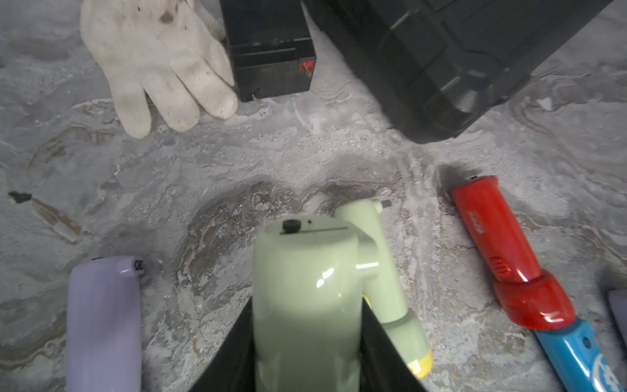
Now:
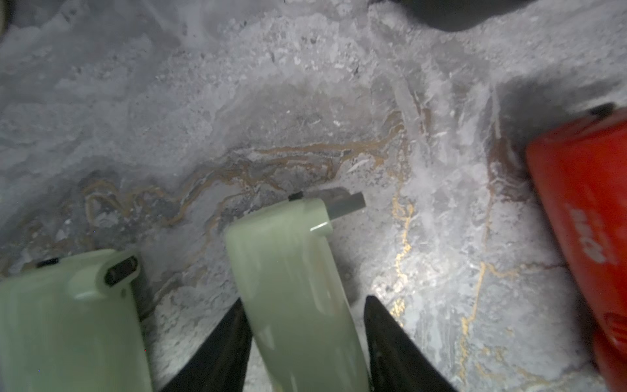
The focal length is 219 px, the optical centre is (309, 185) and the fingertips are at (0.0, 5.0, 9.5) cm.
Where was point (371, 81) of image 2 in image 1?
[388, 157]
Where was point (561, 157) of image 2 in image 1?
[462, 193]
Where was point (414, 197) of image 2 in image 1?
[408, 209]
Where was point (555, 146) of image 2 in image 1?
[460, 189]
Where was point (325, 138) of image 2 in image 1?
[370, 179]
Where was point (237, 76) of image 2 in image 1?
[333, 148]
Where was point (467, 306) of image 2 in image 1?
[436, 266]
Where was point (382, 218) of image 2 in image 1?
[395, 217]
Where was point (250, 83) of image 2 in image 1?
[338, 151]
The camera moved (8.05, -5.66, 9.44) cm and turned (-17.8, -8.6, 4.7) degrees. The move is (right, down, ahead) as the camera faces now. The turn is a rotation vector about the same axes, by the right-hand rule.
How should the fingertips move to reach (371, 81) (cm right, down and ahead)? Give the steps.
In image 1: (388, 157)
Lens distortion: small
Corrected for the turn = (388, 157) rotated by (17.8, 8.6, -4.7) degrees = (432, 68)
Parallax in x = 432 - 371 = 61 px
Pixels from centre = 432 - 309 = 123 px
Depth = (focal length · move right - pixels from centre · move ahead) / parallax = (219 · 8.05 - 123 · 9.44) / 61 = (1762.95 - 1161.12) / 61 = 601.83 / 61 = 9.9 cm
Right of the camera ≈ 2.8 cm
Down from the camera ≈ -4.4 cm
From the fingertips = (right, down, depth) - fingertips = (2.8, -4.4, 9.9) - (0.0, 5.0, 9.5) = (2.8, -9.4, 0.4) cm
Is that point where the fingertips would close? no
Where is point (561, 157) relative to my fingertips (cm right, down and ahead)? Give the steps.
In image 1: (462, 193)
Lens distortion: small, but non-square pixels can throw off triangulation
Depth ≈ 7.9 cm
Right of the camera = (x - centre x) · depth / focal length = (561 - 309) · 7.9 / 219 = 9.1 cm
Down from the camera = (y - centre y) · depth / focal length = (157 - 185) · 7.9 / 219 = -1.0 cm
From the fingertips = (right, down, depth) - fingertips = (9.1, -1.0, 7.9) - (0.0, 5.0, 9.5) = (9.1, -6.0, -1.6) cm
Is that point where the fingertips would close? no
